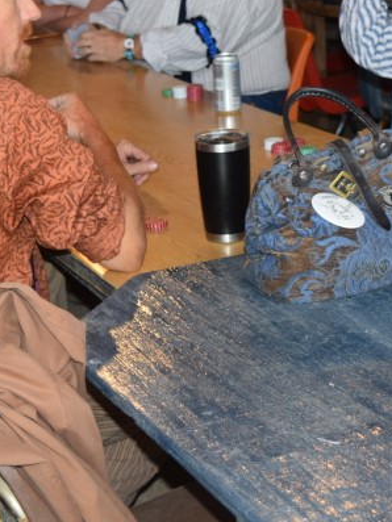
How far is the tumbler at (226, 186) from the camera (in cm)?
219.5
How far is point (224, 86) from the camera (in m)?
3.05
